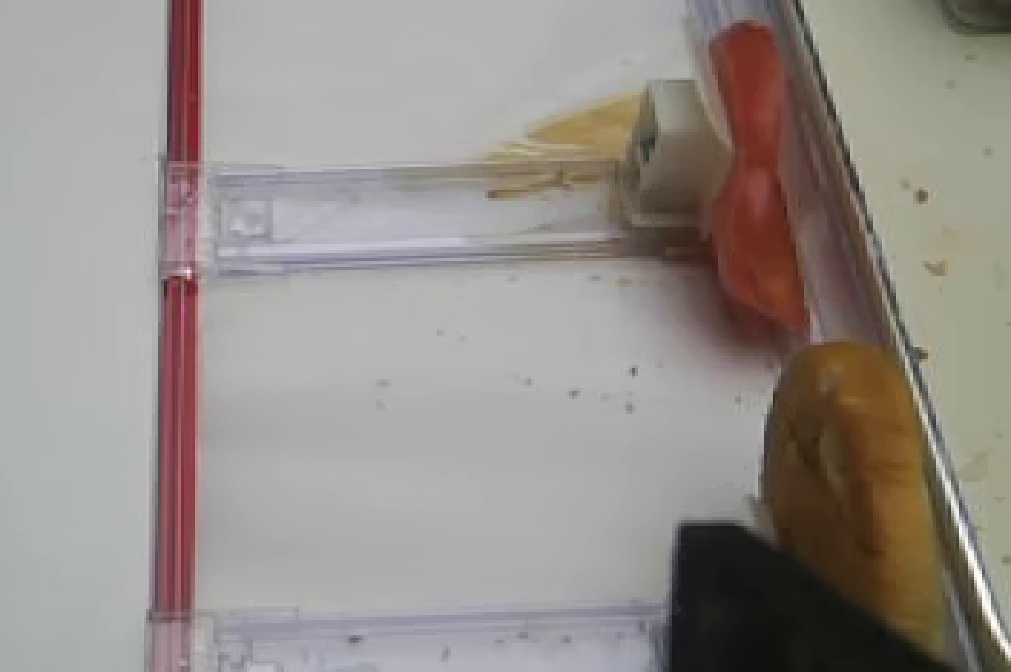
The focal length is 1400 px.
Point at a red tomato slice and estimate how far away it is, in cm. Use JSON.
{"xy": [753, 251], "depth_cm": 35.8}
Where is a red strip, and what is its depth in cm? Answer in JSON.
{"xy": [173, 567], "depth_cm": 35.2}
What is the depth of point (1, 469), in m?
0.37
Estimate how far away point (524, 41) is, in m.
0.45
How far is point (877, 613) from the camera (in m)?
0.26
